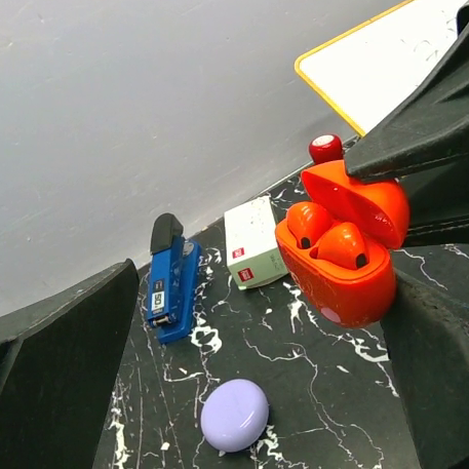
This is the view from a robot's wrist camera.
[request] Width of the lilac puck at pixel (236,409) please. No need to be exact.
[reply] Approx. 2 inches.
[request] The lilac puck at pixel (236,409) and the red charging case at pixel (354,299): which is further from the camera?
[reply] The lilac puck.
